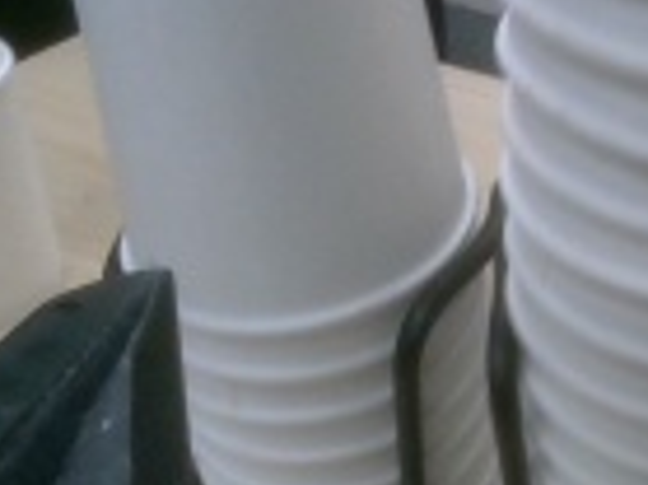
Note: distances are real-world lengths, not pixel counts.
Measured point to point, the point at (25, 338) and the point at (561, 114) are 0.098 m apart.
The point at (561, 114) has a depth from the camera of 0.156 m.
In this image, the point at (426, 384) is behind the point at (529, 11) by roughly 0.085 m.
distance from the point at (184, 146) to the point at (547, 95) is roughly 0.082 m
From the viewpoint of this photo, the point at (25, 338) is 0.084 m away.
The picture puts the point at (184, 146) at a depth of 0.210 m.
Seen from the camera, the point at (547, 95) lies at a depth of 0.158 m.
